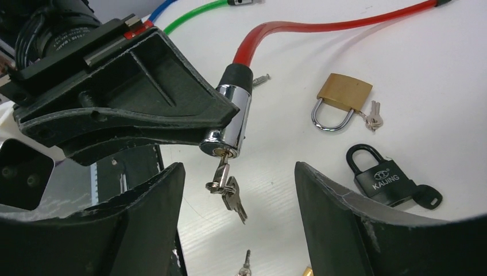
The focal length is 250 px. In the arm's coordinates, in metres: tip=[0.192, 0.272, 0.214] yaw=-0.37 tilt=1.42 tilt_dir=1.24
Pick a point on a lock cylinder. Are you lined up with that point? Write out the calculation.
Lock cylinder: at (230, 129)
Spot straight below the gripper: (239, 166)
Offset right in the image: about -0.001 m
Offset up in the image: about 0.014 m
Image right, in the arm's axes = (cos(yaw), sin(yaw)) = (cos(-0.37), sin(-0.37)) = (0.932, -0.362)
Image up, in the arm's axes = (-sin(yaw), cos(yaw)) = (0.362, 0.932)
Move = offset right * image right + offset up * image up = -0.001 * (0.932, -0.362) + 0.014 * (0.362, 0.932) = (0.004, 0.013) m
Goal = tip + move = (0.192, 0.272) + (0.004, 0.013) = (0.196, 0.285) m
Length of the move = sqrt(0.004^2 + 0.013^2) = 0.014 m
Lined up (within 0.02 m)? 0.014 < 0.02, so yes
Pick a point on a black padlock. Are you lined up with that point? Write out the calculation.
Black padlock: at (383, 179)
Spot straight below the gripper: (239, 166)
Offset right in the image: about 0.131 m
Offset up in the image: about 0.047 m (measured parallel to the ground, though from here the point appears below the landing spot)
Image right, in the arm's axes = (cos(yaw), sin(yaw)) = (cos(-0.37), sin(-0.37)) = (0.932, -0.362)
Image up, in the arm's axes = (-sin(yaw), cos(yaw)) = (0.362, 0.932)
Move = offset right * image right + offset up * image up = 0.131 * (0.932, -0.362) + 0.047 * (0.362, 0.932) = (0.139, -0.004) m
Goal = tip + move = (0.192, 0.272) + (0.139, -0.004) = (0.331, 0.268) m
Length of the move = sqrt(0.139^2 + (-0.004)^2) = 0.139 m
Lined up (within 0.02 m)? 0.139 >= 0.02, so no
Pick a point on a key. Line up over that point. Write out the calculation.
Key: at (221, 172)
Spot straight below the gripper: (239, 166)
Offset right in the image: about -0.008 m
Offset up in the image: about -0.008 m
Image right, in the arm's axes = (cos(yaw), sin(yaw)) = (cos(-0.37), sin(-0.37)) = (0.932, -0.362)
Image up, in the arm's axes = (-sin(yaw), cos(yaw)) = (0.362, 0.932)
Move = offset right * image right + offset up * image up = -0.008 * (0.932, -0.362) + (-0.008) * (0.362, 0.932) = (-0.010, -0.005) m
Goal = tip + move = (0.192, 0.272) + (-0.010, -0.005) = (0.182, 0.267) m
Length of the move = sqrt((-0.010)^2 + (-0.005)^2) = 0.011 m
Lined up before the move (within 0.02 m)? 0.011 < 0.02, so yes
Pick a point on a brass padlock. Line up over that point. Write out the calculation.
Brass padlock: at (341, 95)
Spot straight below the gripper: (239, 166)
Offset right in the image: about 0.112 m
Offset up in the image: about 0.185 m
Image right, in the arm's axes = (cos(yaw), sin(yaw)) = (cos(-0.37), sin(-0.37)) = (0.932, -0.362)
Image up, in the arm's axes = (-sin(yaw), cos(yaw)) = (0.362, 0.932)
Move = offset right * image right + offset up * image up = 0.112 * (0.932, -0.362) + 0.185 * (0.362, 0.932) = (0.171, 0.132) m
Goal = tip + move = (0.192, 0.272) + (0.171, 0.132) = (0.363, 0.404) m
Length of the move = sqrt(0.171^2 + 0.132^2) = 0.216 m
Lined up before the move (within 0.02 m)? 0.216 >= 0.02, so no
